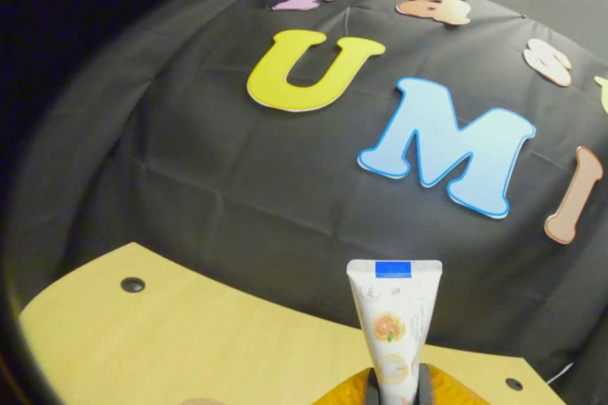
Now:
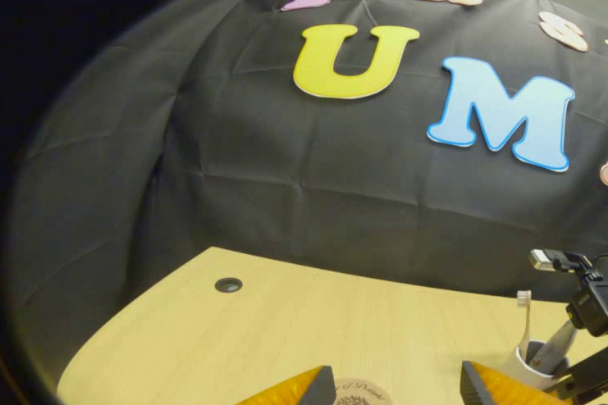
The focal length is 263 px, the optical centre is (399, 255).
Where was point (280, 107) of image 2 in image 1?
[226, 110]
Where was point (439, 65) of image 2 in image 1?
[393, 86]
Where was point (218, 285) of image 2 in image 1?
[124, 283]
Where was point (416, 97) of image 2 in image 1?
[360, 117]
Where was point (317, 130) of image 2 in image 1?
[251, 140]
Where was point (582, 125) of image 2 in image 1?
[536, 168]
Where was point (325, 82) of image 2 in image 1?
[273, 90]
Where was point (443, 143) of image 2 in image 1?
[372, 171]
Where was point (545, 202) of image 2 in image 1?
[474, 249]
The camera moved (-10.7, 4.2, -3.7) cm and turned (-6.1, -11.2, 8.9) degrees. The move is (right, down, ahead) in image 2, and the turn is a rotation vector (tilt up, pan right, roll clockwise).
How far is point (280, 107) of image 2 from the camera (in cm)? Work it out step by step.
Same point in image 1: (226, 110)
Lens distortion: too large to triangulate
Depth ≈ 58.6 cm
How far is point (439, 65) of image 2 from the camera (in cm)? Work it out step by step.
Same point in image 1: (393, 86)
Lens distortion: too large to triangulate
Depth ≈ 55.4 cm
